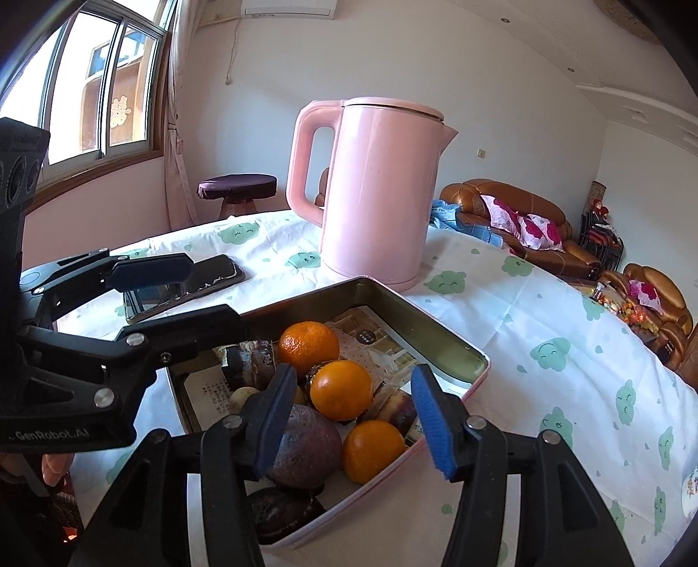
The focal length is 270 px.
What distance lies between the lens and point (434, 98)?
1.892 metres

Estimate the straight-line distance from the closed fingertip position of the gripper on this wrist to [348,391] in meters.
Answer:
0.016

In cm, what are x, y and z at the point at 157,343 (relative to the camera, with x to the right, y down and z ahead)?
(-7.2, 1.6, 7.9)

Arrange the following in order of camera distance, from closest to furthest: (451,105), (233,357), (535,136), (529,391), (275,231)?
(233,357)
(529,391)
(275,231)
(451,105)
(535,136)

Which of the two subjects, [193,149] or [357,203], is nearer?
[357,203]

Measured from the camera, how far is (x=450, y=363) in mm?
211

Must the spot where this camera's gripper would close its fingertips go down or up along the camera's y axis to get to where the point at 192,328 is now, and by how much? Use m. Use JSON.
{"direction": "up", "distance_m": 0.025}

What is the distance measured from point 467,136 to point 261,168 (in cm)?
200.7

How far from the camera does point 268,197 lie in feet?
5.926

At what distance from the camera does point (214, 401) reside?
0.167 metres

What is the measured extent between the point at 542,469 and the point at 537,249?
2636mm

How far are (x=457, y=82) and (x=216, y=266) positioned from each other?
280.9cm

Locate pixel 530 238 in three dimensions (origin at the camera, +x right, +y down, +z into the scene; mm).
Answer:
(1643, -573, 2034)

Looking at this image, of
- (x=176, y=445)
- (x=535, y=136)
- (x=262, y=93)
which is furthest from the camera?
(x=535, y=136)

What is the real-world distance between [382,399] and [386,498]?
0.216ft

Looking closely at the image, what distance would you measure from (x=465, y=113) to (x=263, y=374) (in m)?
2.891

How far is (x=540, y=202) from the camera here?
7.893 ft

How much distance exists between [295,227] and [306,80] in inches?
83.70

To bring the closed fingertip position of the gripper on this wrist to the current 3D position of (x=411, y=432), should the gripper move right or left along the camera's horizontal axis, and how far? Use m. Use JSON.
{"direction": "right", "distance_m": 0.033}

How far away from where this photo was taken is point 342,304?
263 mm

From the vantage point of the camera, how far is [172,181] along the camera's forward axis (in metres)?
1.584

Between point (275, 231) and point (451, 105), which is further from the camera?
point (451, 105)

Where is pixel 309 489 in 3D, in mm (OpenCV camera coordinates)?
(-23, 99, 114)

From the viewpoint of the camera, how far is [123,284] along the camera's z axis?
11.4 cm

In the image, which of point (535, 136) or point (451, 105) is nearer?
point (451, 105)

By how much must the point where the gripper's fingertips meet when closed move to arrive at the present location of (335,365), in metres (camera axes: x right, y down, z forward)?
(-0.011, 0.001, 0.020)

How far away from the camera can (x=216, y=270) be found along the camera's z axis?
30.4 cm
